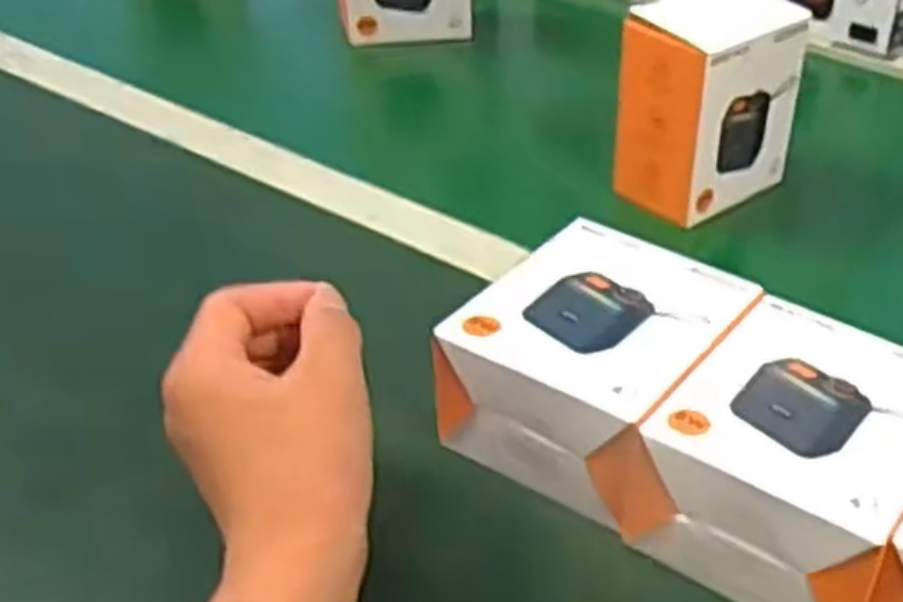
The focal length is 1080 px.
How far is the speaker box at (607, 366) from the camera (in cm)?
47.8
